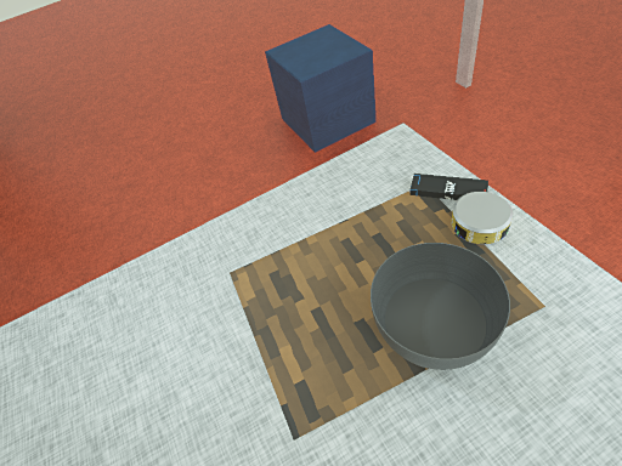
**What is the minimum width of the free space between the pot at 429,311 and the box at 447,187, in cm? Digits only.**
15

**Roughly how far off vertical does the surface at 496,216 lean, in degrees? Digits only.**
90

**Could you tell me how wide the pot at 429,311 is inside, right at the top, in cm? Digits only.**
16

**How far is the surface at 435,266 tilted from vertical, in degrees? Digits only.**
19

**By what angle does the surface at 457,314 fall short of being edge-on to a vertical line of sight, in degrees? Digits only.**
90

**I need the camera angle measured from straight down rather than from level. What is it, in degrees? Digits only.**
41

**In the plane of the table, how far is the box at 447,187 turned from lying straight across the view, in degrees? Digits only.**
18

